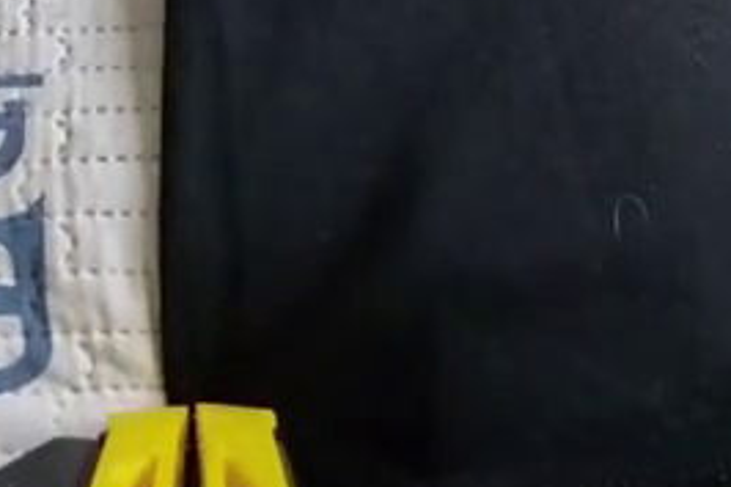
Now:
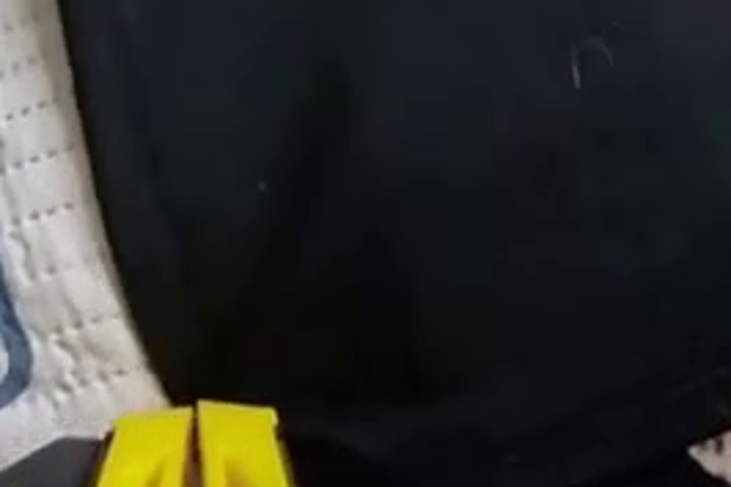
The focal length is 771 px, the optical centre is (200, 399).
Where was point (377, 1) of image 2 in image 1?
[460, 113]
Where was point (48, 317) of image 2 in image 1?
[78, 315]
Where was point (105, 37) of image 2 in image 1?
[204, 64]
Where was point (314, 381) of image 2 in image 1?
[328, 420]
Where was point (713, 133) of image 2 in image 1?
[710, 301]
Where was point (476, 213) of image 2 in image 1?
[509, 318]
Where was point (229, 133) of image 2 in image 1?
[303, 187]
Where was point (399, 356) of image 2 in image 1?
[416, 429]
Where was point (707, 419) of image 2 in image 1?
out of view
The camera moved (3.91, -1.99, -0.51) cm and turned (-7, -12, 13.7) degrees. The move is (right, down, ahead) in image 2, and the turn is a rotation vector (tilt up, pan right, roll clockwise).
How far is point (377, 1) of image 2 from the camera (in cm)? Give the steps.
Same point in image 1: (460, 113)
Lens distortion: too large to triangulate
Depth ≈ 16.1 cm
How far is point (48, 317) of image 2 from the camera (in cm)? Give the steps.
Same point in image 1: (78, 315)
Lens distortion: small
With the camera's turn undone = (78, 315) rotated by (7, 12, -13.7) degrees = (211, 233)
Shift in x = 211 - 48 = 163 px
Pixels from centre = 211 - 200 = 11 px
Depth = (focal length · move right - pixels from centre · move ahead) / shift = (771 · 3.91 - 11 · (-0.51)) / 163 = (3014.61 - (-5.61)) / 163 = 3020.22 / 163 = 18.5 cm
